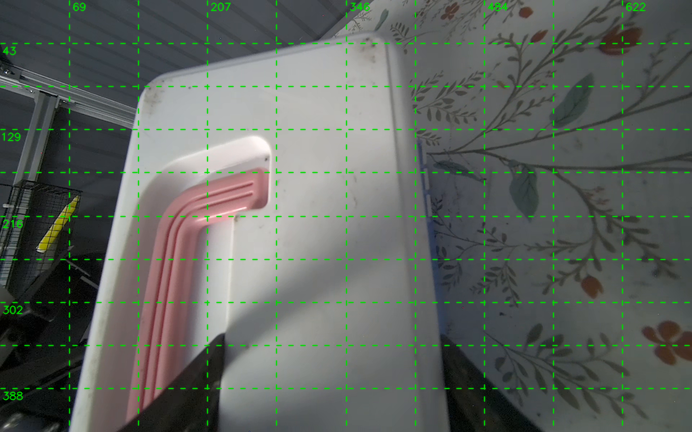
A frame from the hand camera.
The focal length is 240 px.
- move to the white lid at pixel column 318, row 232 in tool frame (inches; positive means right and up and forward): (-0.2, +1.7, +0.5)
